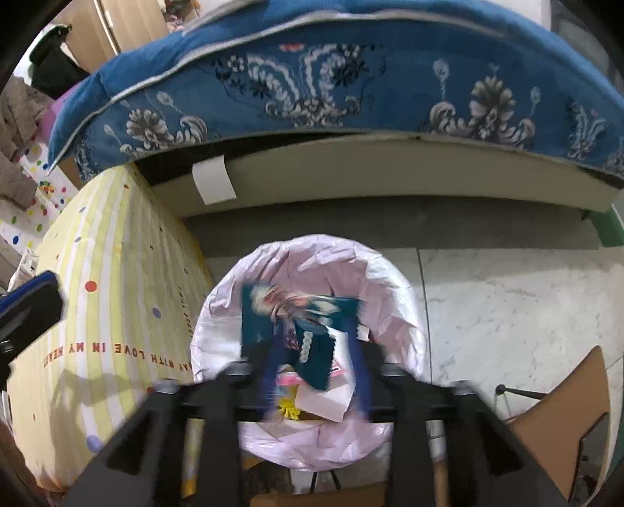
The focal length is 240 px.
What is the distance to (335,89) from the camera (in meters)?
0.273

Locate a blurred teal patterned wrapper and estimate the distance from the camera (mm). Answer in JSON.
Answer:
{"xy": [308, 332], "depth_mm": 111}

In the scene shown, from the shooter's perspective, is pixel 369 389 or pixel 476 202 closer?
pixel 369 389

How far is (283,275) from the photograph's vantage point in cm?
33.3

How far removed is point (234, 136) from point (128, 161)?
0.893 feet

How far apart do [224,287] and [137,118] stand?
364 mm

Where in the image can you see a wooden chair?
(558, 421)

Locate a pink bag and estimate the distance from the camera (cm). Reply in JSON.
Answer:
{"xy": [312, 254], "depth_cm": 30.7}

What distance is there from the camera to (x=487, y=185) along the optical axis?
433mm

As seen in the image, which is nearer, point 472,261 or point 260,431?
point 260,431

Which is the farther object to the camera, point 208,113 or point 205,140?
point 205,140

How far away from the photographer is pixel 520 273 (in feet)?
1.610

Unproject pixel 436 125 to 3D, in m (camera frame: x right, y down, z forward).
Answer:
(0.194, -0.223, 0.303)

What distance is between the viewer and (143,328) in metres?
0.203

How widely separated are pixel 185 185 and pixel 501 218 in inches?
34.95

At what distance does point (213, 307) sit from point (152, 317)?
0.268 feet

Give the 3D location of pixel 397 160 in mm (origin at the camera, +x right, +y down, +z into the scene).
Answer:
(160, -204, 416)

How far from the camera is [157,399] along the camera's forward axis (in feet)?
0.184

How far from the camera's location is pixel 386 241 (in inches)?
23.98

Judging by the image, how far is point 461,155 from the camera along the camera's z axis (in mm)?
377
